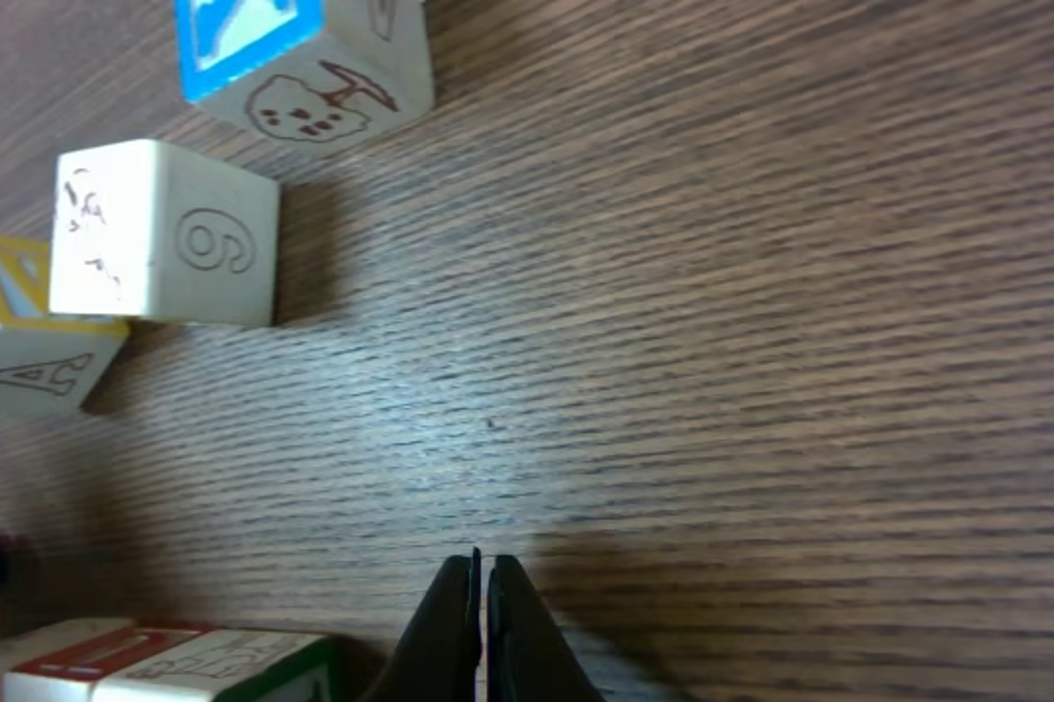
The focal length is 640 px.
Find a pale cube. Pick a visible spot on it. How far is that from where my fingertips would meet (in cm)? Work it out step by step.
Where the fingertips would meet: at (481, 585), depth ≈ 9.5 cm
Pale cube: at (10, 359), depth ≈ 13.6 cm
Ahead = object depth − fingertip depth = 13.6 − 9.5 = 4.1 cm
Right of the fingertips ≈ -10.1 cm
Down from the fingertips ≈ -3.3 cm
Total distance = √(ahead² + right² + down²) = √(4.1² + (-10.1)² + (-3.3)²) = 11.4 cm
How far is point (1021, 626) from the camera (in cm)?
7.2
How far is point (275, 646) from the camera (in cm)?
11.6
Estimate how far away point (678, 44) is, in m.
0.09
